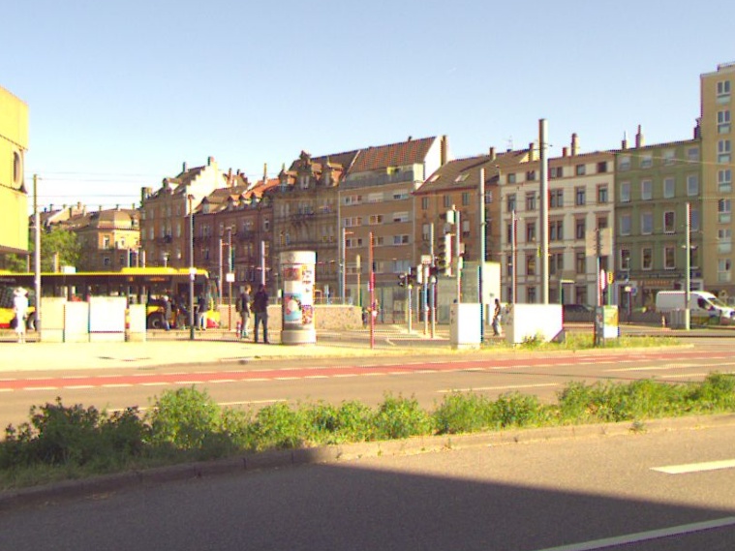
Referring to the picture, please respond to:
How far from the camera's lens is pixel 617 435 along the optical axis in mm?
9914

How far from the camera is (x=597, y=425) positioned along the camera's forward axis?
10417 millimetres

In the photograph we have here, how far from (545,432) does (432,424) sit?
1.13 meters

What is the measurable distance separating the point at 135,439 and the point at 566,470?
371 centimetres

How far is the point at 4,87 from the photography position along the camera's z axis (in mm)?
28603

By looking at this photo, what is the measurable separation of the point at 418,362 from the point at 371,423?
11265mm

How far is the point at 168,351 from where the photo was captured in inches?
913

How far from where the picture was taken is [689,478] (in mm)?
7804

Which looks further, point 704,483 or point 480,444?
point 480,444

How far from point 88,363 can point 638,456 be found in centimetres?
1359

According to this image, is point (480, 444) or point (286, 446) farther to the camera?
point (480, 444)

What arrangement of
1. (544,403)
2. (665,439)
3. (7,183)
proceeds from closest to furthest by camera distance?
(665,439)
(544,403)
(7,183)

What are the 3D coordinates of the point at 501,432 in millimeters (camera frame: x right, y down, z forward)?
(1308, 1505, 9661)

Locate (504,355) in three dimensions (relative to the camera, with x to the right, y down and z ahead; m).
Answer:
(3.12, 1.79, 22.58)

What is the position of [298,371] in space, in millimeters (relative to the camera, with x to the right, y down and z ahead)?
(-1326, 1743, 17985)

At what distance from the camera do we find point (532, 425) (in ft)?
32.5

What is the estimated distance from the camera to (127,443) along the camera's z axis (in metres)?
8.08

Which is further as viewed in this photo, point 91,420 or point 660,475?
point 91,420

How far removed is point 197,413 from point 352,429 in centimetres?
180

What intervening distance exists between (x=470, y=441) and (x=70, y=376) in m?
9.08

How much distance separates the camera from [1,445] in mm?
7530

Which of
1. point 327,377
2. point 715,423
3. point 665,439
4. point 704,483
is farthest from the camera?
point 327,377

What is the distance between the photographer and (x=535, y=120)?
32.1 m
